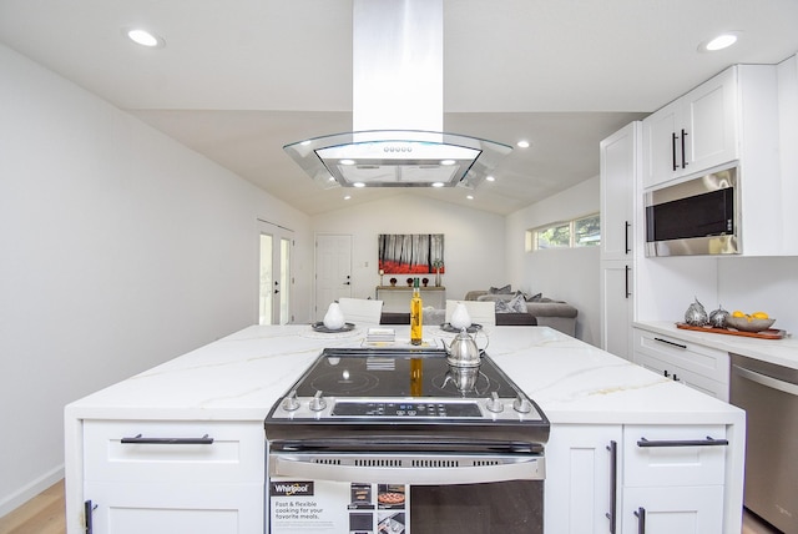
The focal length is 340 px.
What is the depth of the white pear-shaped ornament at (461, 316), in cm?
192.0
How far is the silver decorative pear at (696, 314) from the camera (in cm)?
215.4
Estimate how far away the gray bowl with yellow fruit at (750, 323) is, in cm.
191.3
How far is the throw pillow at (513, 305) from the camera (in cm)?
443.8
